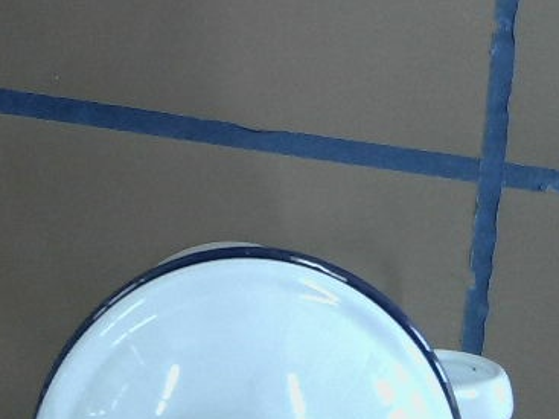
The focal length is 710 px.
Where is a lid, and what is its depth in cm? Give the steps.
Pixel: (242, 364)
Edge pixels: (55, 366), (439, 366)
Apparent size = 439 - 55 = 384 px
True size ≈ 9.5 cm
Distance from the camera = focal length * true size / apparent size = 710 * 9.5 / 384 = 17.6 cm
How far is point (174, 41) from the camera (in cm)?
28.4
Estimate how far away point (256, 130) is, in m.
0.28
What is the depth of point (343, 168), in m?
0.28
